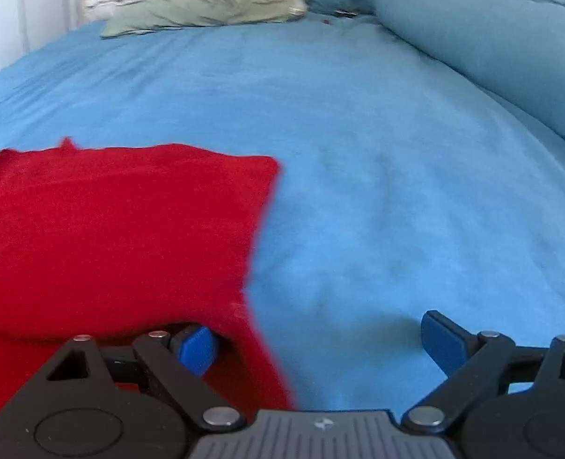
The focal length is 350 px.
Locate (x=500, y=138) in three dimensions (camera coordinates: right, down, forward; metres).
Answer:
(0.202, -0.089, 0.272)

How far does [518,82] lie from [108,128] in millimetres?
476

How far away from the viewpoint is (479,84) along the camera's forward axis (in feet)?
1.389

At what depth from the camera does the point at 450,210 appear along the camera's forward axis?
0.195 m

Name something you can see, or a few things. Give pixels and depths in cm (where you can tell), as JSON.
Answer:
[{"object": "rolled teal duvet", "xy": [552, 71], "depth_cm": 27.1}, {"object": "green-grey pillow", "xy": [205, 15], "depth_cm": 86.0}, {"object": "red garment", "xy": [98, 235]}]

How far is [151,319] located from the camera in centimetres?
11.7

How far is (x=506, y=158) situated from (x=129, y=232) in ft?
0.926

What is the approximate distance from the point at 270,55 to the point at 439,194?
0.437 m

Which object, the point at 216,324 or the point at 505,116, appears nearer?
the point at 216,324

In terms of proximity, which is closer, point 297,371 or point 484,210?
point 297,371

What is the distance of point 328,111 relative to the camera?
31.7cm

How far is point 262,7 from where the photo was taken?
859 millimetres

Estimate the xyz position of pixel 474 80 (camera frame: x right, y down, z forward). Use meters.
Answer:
(0.285, -0.232, 0.435)

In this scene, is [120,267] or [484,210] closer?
[120,267]

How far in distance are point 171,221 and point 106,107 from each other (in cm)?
29.2

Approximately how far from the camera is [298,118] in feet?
1.001

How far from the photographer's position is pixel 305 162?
240mm

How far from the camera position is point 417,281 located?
0.154 meters
